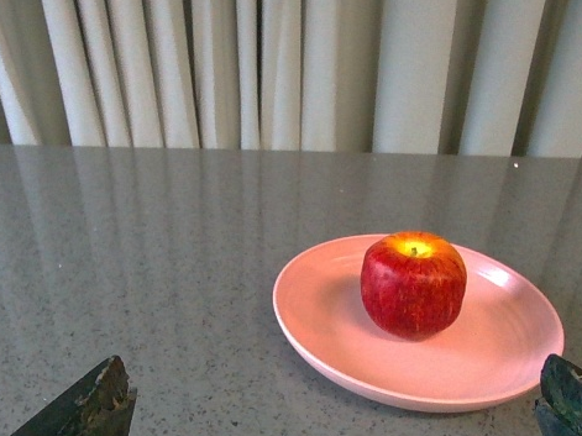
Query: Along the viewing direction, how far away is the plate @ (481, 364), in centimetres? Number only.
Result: 33
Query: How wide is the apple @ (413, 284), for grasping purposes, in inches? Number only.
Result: 3
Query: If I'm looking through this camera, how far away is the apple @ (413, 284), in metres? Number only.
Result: 0.31
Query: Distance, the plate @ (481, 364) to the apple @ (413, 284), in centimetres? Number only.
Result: 8
